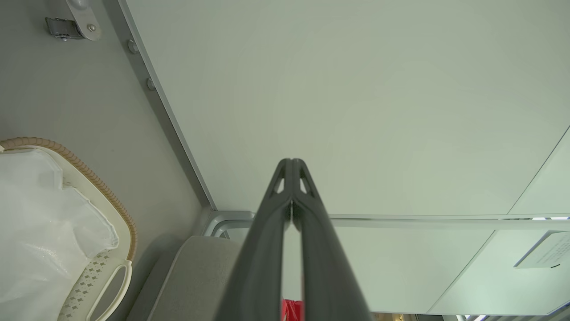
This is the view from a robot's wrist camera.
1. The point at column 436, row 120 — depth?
approximately 56.6 cm
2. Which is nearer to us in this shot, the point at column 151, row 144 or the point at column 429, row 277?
the point at column 151, row 144
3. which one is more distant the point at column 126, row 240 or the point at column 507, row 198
the point at column 507, row 198
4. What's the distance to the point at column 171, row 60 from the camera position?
approximately 55.3 cm
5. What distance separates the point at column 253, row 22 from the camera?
approximately 48.6 cm
